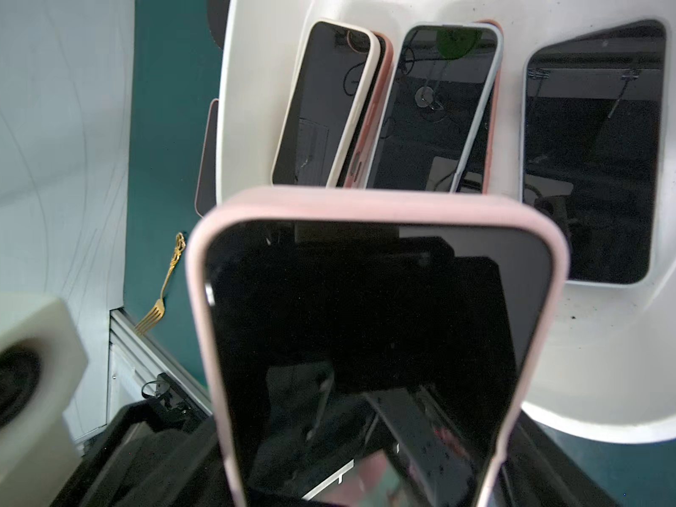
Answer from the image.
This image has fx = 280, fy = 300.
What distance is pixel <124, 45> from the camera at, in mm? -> 494 mm, roughly.
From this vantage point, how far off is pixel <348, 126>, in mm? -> 234 mm from the camera.
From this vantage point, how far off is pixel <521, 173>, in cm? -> I'd estimate 19 cm.
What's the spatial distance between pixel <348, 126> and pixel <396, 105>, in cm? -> roughly 4 cm
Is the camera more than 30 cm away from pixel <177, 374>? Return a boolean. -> true
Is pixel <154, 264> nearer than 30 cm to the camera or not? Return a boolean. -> false
